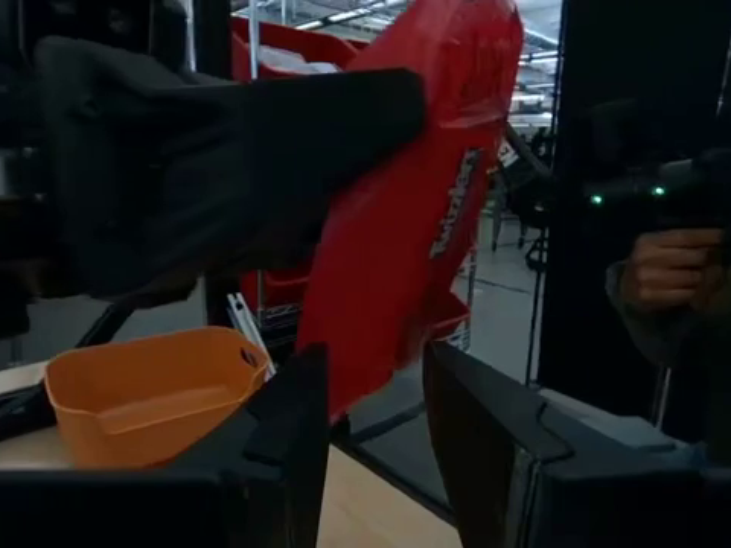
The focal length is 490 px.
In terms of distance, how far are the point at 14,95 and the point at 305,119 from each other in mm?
67

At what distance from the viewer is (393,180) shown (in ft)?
0.32

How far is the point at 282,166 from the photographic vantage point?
9.8 centimetres

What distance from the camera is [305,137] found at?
0.10m

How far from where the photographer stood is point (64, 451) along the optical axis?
45.3cm

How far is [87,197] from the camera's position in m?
0.10

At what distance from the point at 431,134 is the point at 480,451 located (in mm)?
57

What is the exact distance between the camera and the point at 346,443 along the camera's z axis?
502mm

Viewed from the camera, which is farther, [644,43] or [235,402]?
[644,43]

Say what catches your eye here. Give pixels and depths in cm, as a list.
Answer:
- red candy (405,198): 9.8 cm

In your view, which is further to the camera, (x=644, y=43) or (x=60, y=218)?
(x=644, y=43)

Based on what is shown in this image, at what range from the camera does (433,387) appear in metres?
0.10

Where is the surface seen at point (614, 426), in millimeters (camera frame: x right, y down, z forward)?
(441, 273, 910)

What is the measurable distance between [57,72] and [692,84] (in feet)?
5.84

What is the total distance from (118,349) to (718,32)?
1.69m

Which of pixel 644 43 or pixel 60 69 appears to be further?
pixel 644 43

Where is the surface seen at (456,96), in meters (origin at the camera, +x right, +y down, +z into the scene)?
(0.017, -0.034, 0.096)

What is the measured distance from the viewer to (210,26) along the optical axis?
519mm
